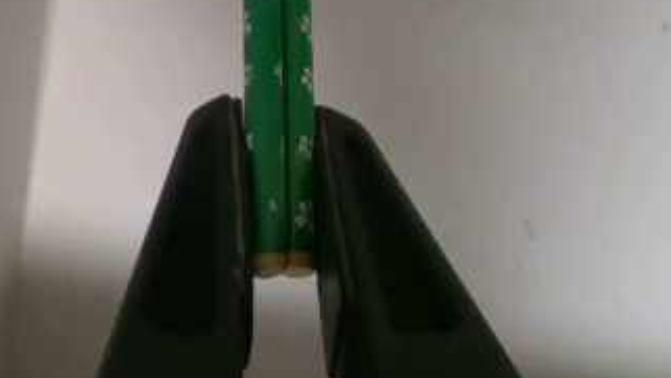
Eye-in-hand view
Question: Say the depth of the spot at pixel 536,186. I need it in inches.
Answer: about 10.7in

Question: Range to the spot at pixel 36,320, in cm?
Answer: about 27.6cm

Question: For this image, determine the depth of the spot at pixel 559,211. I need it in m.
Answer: about 0.275m

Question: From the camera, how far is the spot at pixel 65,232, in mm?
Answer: about 271mm

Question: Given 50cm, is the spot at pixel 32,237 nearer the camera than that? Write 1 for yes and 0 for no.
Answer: 1

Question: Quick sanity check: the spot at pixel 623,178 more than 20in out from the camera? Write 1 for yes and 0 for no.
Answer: 0

